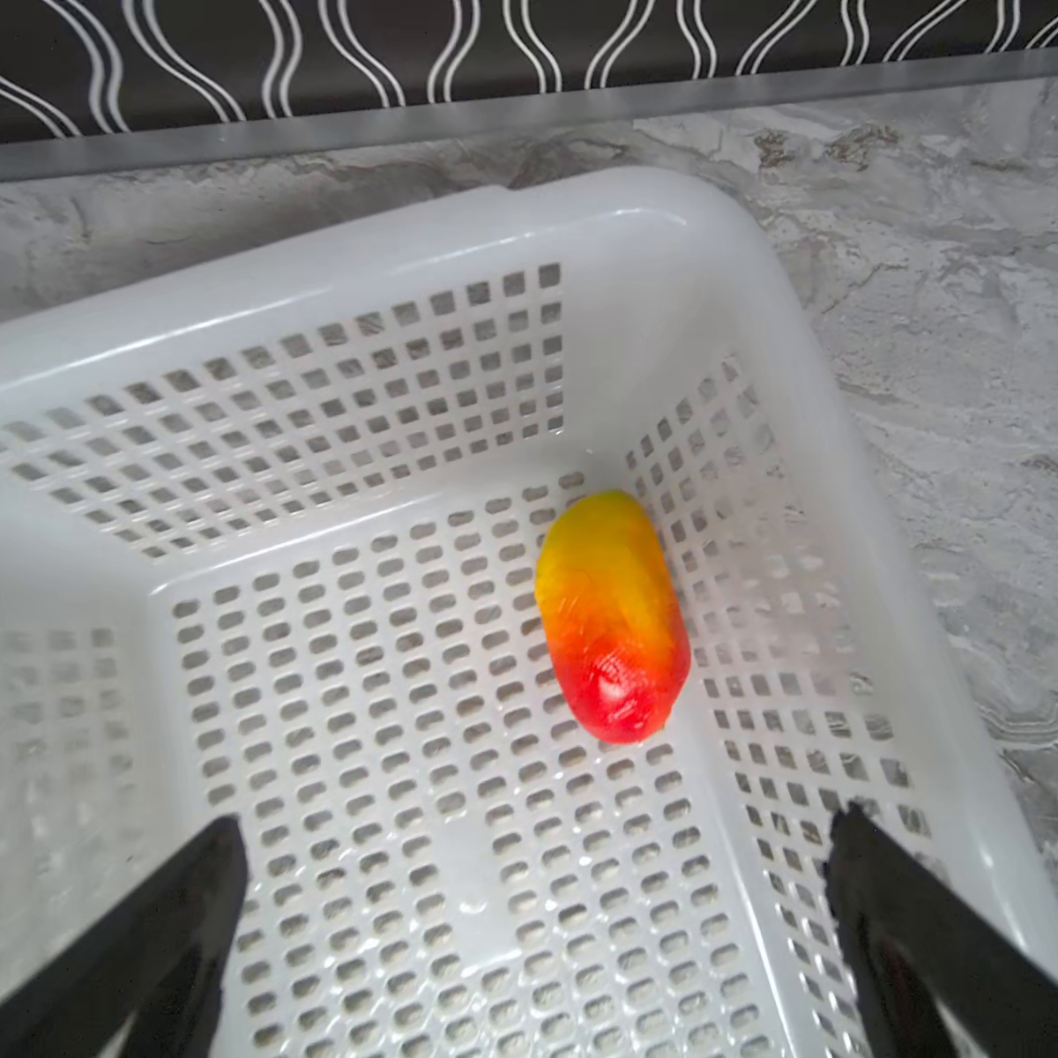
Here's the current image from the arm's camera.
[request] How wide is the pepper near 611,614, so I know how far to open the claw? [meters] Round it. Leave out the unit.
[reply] 0.05
